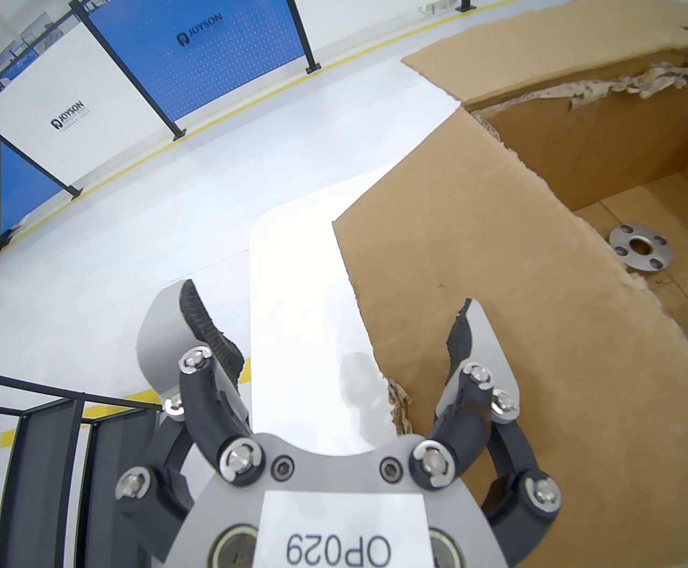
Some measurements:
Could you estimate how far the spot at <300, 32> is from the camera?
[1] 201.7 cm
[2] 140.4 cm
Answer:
1
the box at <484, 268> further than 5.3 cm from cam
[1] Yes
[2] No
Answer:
1
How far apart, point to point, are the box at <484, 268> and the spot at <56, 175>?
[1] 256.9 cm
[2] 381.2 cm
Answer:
2
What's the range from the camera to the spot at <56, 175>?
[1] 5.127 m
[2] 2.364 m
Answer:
2
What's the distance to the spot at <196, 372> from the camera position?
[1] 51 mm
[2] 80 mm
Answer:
2
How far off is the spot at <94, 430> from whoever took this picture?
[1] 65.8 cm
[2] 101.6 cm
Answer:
2
